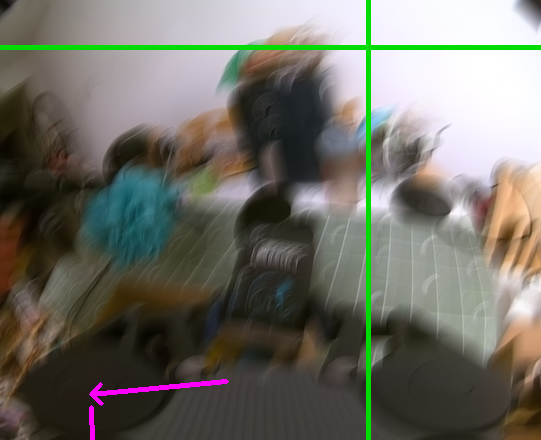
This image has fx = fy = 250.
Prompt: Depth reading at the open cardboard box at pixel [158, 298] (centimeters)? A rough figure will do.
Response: 29

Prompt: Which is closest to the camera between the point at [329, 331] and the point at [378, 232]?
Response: point at [329, 331]

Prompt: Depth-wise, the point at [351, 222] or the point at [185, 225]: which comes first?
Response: point at [351, 222]

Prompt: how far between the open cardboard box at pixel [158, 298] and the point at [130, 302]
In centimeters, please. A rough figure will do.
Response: 6

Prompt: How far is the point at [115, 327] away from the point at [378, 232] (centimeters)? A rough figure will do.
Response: 49

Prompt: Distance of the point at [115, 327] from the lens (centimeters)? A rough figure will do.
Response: 7

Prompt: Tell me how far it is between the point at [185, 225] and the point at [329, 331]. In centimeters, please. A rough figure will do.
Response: 63

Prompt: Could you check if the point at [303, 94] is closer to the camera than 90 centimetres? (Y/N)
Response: Y

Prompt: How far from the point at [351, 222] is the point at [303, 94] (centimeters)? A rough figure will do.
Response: 30

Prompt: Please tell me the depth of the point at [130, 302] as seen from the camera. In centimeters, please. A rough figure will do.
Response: 31

